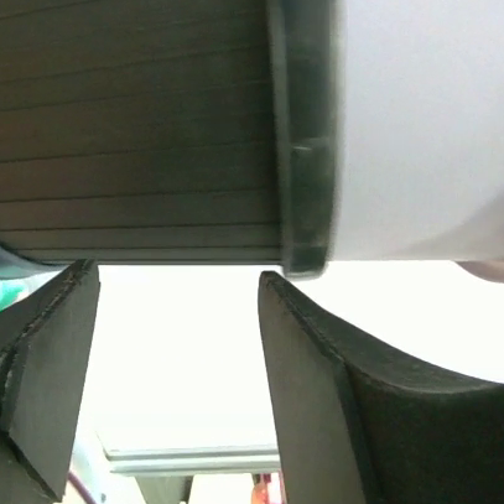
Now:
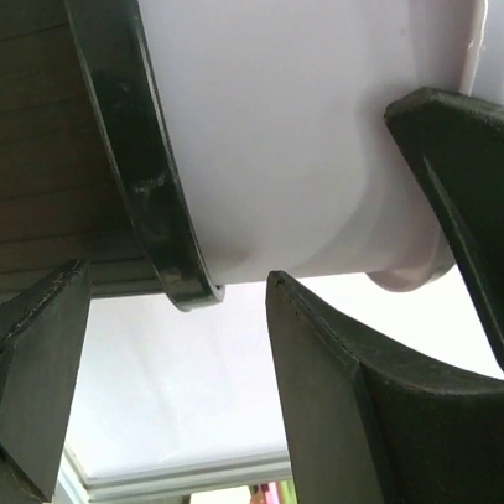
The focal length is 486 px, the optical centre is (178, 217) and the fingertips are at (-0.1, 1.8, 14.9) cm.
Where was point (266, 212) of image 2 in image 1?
[413, 185]
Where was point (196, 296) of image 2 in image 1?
[309, 268]
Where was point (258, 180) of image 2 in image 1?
[415, 150]
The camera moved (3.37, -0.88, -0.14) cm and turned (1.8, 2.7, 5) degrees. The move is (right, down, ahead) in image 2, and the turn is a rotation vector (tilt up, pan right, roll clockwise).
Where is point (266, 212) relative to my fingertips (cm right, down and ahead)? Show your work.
Match in image 1: (413, 185)
Lens distortion: small
Corrected for the turn = (413, 185) rotated by (-1.8, -2.7, -5) degrees = (382, 182)
Shift in x = 382 − 266 = 116 px
Pixels from centre = 382 − 178 = 204 px
Depth = (focal length × move right − pixels from centre × move ahead) ÷ shift = (486 × 3.37 − 204 × (-0.14)) ÷ 116 = (1637.82 − (-28.56)) ÷ 116 = 1666.38 ÷ 116 = 14.4 cm
Right of the camera = (x − centre x) × depth ÷ focal length = (266 − 178) × 14.4 ÷ 486 = 2.6 cm
Down from the camera = (y − centre y) × depth ÷ focal length = (212 − 217) × 14.4 ÷ 486 = -0.1 cm
Offset = (right, down, depth) − fingertips = (2.6, -0.1, 14.4) − (-0.1, 1.8, 14.9) = (2.7, -1.9, -0.5) cm
If I closed now, would that point be between the fingertips? maybe
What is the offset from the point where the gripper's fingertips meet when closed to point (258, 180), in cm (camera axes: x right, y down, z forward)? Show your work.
Match in image 1: (415, 150)
Lens distortion: small
Corrected for the turn = (415, 150) rotated by (-1.8, -2.7, -5) degrees = (380, 148)
Shift in x = 380 − 258 = 122 px
Pixels from centre = 380 − 178 = 202 px
Depth = (focal length × move right − pixels from centre × move ahead) ÷ shift = (486 × 3.37 − 202 × (-0.14)) ÷ 122 = (1637.82 − (-28.28)) ÷ 122 = 1666.1 ÷ 122 = 13.7 cm
Right of the camera = (x − centre x) × depth ÷ focal length = (258 − 178) × 13.7 ÷ 486 = 2.3 cm
Down from the camera = (y − centre y) × depth ÷ focal length = (180 − 217) × 13.7 ÷ 486 = -1.0 cm
Offset = (right, down, depth) − fingertips = (2.3, -1.0, 13.7) − (-0.1, 1.8, 14.9) = (2.4, -2.8, -1.2) cm
If I closed now, would that point be between the fingertips? no
